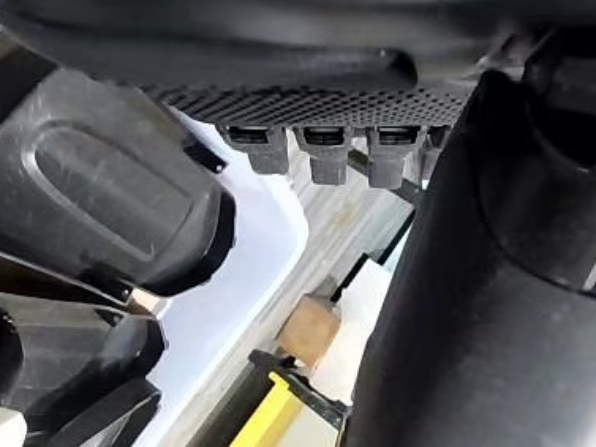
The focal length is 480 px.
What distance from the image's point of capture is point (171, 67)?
69 mm

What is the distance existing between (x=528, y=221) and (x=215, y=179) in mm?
404

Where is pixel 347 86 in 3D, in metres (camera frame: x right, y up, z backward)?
(0.007, 0.020, -0.069)

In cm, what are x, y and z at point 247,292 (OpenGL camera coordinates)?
(-5.3, -7.9, -54.3)

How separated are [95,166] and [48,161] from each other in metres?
0.029

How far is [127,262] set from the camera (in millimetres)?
413

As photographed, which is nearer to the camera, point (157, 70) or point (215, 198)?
point (157, 70)

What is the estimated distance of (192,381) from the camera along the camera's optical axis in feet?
1.744

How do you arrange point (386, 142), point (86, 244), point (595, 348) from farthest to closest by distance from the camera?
point (86, 244)
point (386, 142)
point (595, 348)

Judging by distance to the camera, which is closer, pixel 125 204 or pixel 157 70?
pixel 157 70

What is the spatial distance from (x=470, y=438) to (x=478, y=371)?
0.043 feet

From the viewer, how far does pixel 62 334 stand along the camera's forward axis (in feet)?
1.316

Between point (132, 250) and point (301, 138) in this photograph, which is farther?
point (132, 250)

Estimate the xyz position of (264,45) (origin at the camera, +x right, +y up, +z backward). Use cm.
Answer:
(-0.4, 2.3, -6.2)

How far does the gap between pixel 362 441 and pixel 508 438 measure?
2.8cm

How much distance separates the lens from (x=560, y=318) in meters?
0.058

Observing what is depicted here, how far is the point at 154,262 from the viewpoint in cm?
43.9

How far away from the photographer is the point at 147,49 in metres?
0.066

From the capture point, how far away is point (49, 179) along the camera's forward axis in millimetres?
325

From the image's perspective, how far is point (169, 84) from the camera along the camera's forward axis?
0.074m

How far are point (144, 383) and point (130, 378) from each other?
18mm

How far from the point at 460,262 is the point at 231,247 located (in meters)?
0.465

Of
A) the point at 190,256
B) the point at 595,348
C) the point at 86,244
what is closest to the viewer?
the point at 595,348
